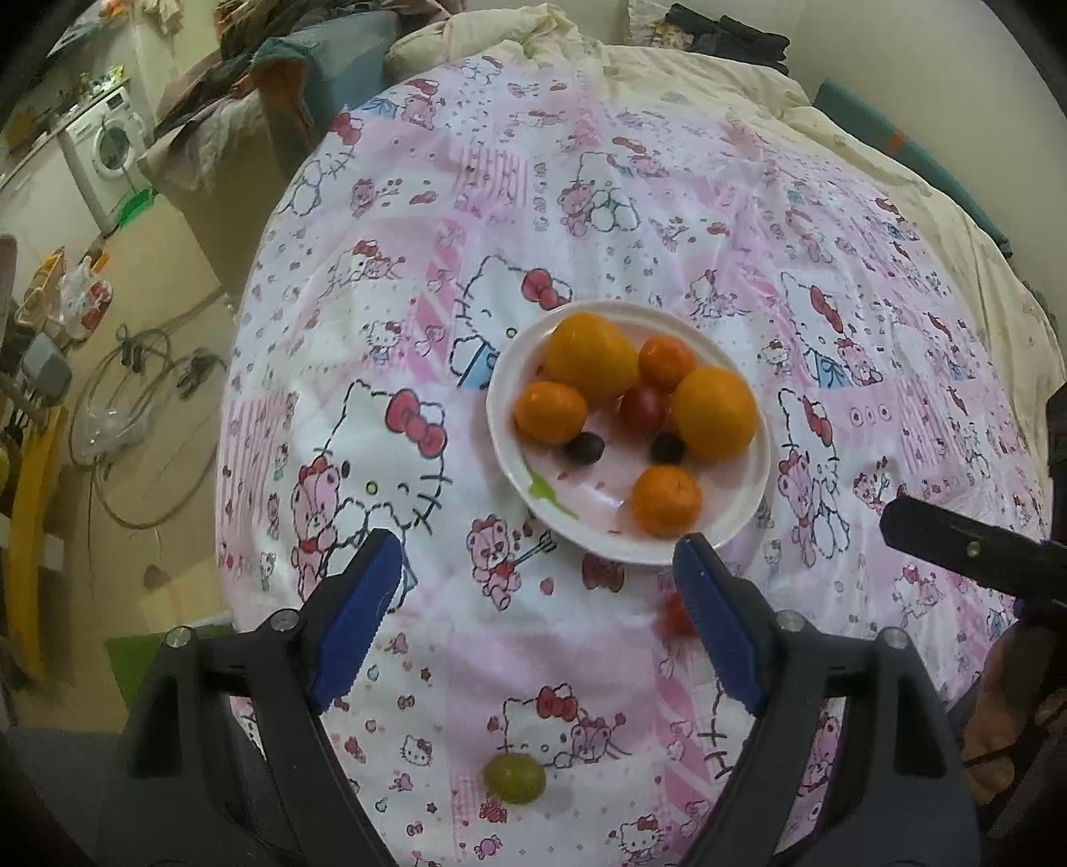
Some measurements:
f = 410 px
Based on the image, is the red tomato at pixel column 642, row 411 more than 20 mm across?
yes
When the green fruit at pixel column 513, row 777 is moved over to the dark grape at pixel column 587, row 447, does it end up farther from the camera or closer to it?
farther
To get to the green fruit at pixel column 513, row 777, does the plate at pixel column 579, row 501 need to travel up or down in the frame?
down
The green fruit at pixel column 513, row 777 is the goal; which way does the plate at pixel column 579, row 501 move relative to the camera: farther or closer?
closer
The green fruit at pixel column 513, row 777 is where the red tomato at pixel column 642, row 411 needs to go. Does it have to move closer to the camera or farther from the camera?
closer
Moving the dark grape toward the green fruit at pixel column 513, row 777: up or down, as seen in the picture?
down
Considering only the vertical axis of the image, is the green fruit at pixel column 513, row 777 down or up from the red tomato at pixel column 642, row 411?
down
